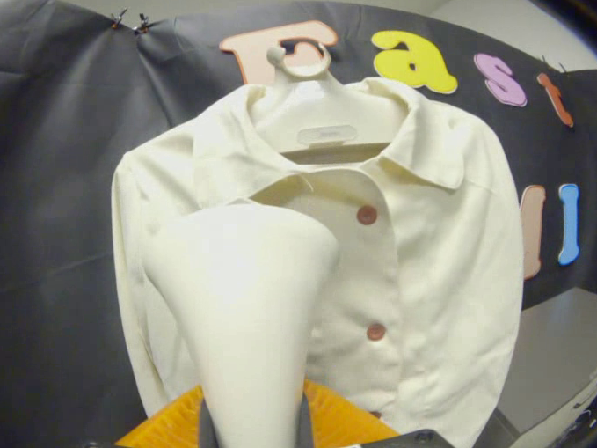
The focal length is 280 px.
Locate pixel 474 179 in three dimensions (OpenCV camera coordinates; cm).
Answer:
(16.2, -5.0, 21.9)

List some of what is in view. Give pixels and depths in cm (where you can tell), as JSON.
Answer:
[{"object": "shirt", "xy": [418, 281], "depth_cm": 20.5}, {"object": "pale hanger", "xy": [317, 118]}]

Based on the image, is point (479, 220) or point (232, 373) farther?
point (479, 220)

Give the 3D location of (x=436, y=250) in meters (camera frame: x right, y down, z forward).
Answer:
(0.112, 0.021, 0.208)

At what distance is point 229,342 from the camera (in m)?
0.095

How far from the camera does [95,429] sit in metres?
0.243

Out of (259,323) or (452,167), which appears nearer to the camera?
(259,323)

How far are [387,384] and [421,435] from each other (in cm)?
15.8

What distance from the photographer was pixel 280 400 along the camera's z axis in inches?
3.58

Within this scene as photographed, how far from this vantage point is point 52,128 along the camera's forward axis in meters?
0.335

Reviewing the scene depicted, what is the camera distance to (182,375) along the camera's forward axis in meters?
0.179

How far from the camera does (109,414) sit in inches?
11.07

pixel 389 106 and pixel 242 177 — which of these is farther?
pixel 389 106

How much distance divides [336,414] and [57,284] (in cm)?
44.0

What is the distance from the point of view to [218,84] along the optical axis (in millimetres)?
567

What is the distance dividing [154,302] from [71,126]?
0.463m

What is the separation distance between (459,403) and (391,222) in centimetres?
22.3

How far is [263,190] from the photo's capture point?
18.3cm
